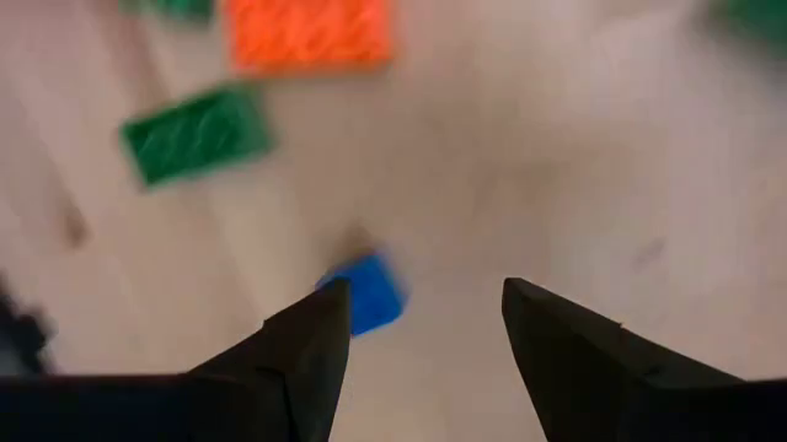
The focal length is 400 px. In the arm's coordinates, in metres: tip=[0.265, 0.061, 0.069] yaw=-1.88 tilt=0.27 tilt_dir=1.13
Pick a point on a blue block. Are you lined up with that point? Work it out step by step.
Blue block: pixel (375, 292)
Where the gripper would land: (464, 213)
Error right in the picture ≈ -0.036 m
Error up in the picture ≈ -0.037 m
Picture right, in the arm's axes = (cos(yaw), sin(yaw)) = (cos(-1.88), sin(-1.88)) = (-0.304, -0.953)
Picture up, in the arm's axes = (-sin(yaw), cos(yaw)) = (0.953, -0.304)
Move = error right × picture right + error up × picture up = -0.036 × (-0.304, -0.953) + (-0.037) × (0.953, -0.304) = (-0.024, 0.046) m
New position = tip + move = (0.265, 0.061) + (-0.024, 0.046) = (0.241, 0.107) m
Length of the move = √((-0.024)² + 0.046²) = 0.052 m
Lined up (within 0.02 m)? 0.052 ≥ 0.02, so no
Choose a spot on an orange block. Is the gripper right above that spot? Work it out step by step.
Orange block: pixel (290, 34)
Where the gripper would land: (464, 213)
Error right in the picture ≈ -0.066 m
Error up in the picture ≈ 0.072 m
Picture right, in the arm's axes = (cos(yaw), sin(yaw)) = (cos(-1.88), sin(-1.88)) = (-0.304, -0.953)
Picture up, in the arm's axes = (-sin(yaw), cos(yaw)) = (0.953, -0.304)
Move = error right × picture right + error up × picture up = -0.066 × (-0.304, -0.953) + 0.072 × (0.953, -0.304) = (0.089, 0.041) m
New position = tip + move = (0.265, 0.061) + (0.089, 0.041) = (0.354, 0.102) m
Length of the move = √(0.089² + 0.041²) = 0.098 m
Lined up (within 0.02 m)? 0.098 ≥ 0.02, so no
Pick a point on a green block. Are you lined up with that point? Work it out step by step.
Green block: pixel (205, 134)
Where the gripper would land: (464, 213)
Error right in the picture ≈ -0.106 m
Error up in the picture ≈ 0.034 m
Picture right, in the arm's axes = (cos(yaw), sin(yaw)) = (cos(-1.88), sin(-1.88)) = (-0.304, -0.953)
Picture up, in the arm's axes = (-sin(yaw), cos(yaw)) = (0.953, -0.304)
Move = error right × picture right + error up × picture up = -0.106 × (-0.304, -0.953) + 0.034 × (0.953, -0.304) = (0.065, 0.091) m
New position = tip + move = (0.265, 0.061) + (0.065, 0.091) = (0.330, 0.152) m
Length of the move = √(0.065² + 0.091²) = 0.112 m
Lined up (within 0.02 m)? 0.112 ≥ 0.02, so no
